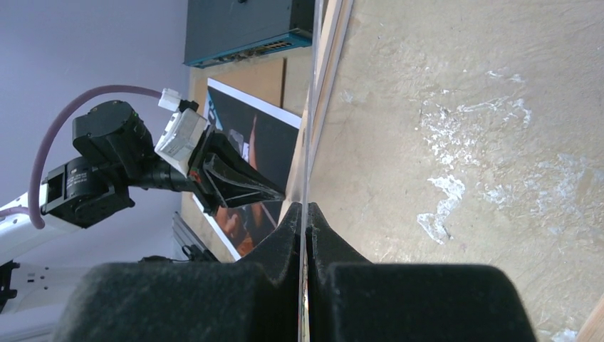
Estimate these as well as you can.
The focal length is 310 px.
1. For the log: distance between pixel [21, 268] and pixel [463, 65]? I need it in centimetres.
Approx. 65.7 cm.
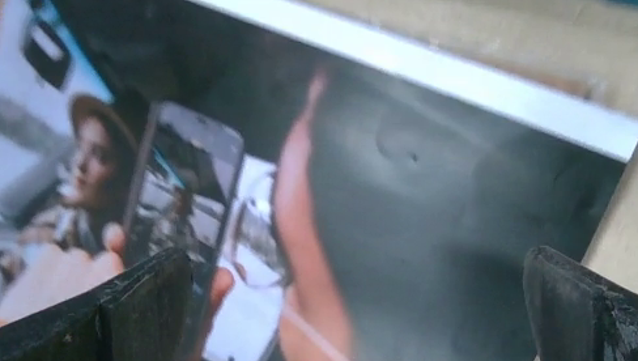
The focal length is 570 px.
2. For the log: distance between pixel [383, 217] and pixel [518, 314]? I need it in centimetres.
Approx. 7.6 cm.
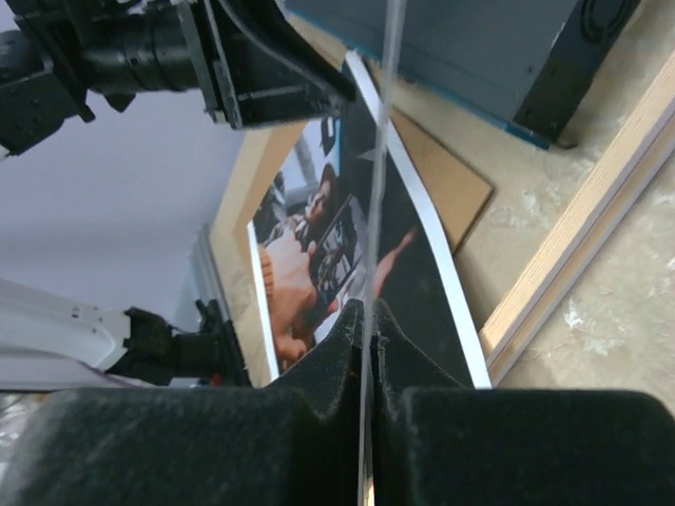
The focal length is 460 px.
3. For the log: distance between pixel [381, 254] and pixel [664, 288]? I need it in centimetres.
Approx. 22.3 cm.
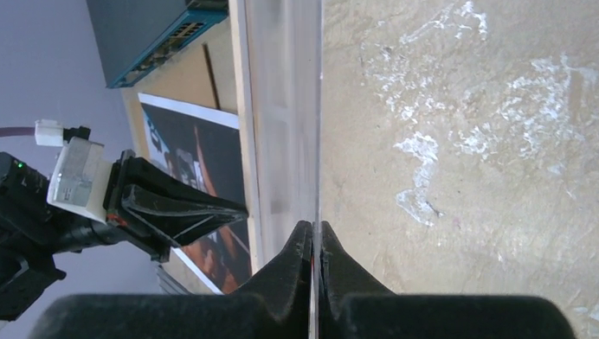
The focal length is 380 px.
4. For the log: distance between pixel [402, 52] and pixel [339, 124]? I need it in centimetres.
Approx. 7.7 cm.
